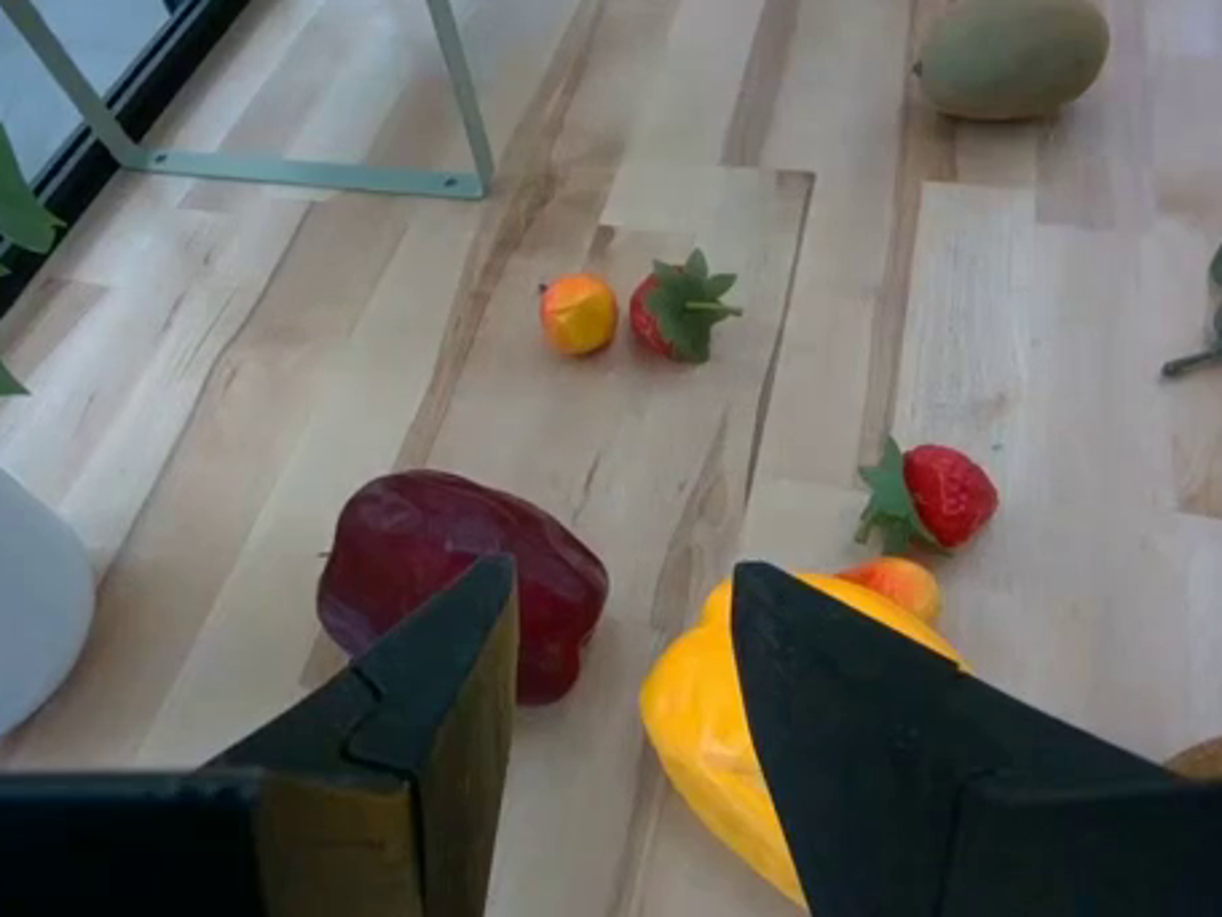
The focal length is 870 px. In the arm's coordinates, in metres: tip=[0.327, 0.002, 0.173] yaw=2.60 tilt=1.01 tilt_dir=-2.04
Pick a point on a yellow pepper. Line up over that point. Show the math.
Yellow pepper: at (708, 722)
Where the gripper would land: (654, 872)
Error right in the image ~ 0.016 m
Error up in the image ~ 0.019 m
Image right, in the arm's axes = (cos(yaw), sin(yaw)) = (cos(2.60), sin(2.60)) = (-0.857, 0.516)
Image up, in the arm's axes = (-sin(yaw), cos(yaw)) = (-0.516, -0.857)
Move = error right * image right + error up * image up = 0.016 * (-0.857, 0.516) + 0.019 * (-0.516, -0.857) = (-0.024, -0.008) m
Target = tip + move = (0.327, 0.002) + (-0.024, -0.008) = (0.303, -0.006) m
Distance to move = sqrt((-0.024)**2 + (-0.008)**2) = 0.025 m
Lined up already (within 0.02 m)? 0.025 >= 0.02, so no
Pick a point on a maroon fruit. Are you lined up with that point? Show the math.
Maroon fruit: at (414, 542)
Where the gripper would land: (654, 872)
Error right in the image ~ -0.059 m
Error up in the image ~ 0.073 m
Image right, in the arm's axes = (cos(yaw), sin(yaw)) = (cos(2.60), sin(2.60)) = (-0.857, 0.516)
Image up, in the arm's axes = (-sin(yaw), cos(yaw)) = (-0.516, -0.857)
Move = error right * image right + error up * image up = -0.059 * (-0.857, 0.516) + 0.073 * (-0.516, -0.857) = (0.013, -0.093) m
Target = tip + move = (0.327, 0.002) + (0.013, -0.093) = (0.340, -0.091) m
Distance to move = sqrt(0.013**2 + (-0.093)**2) = 0.094 m
Lined up (within 0.02 m)? 0.094 >= 0.02, so no
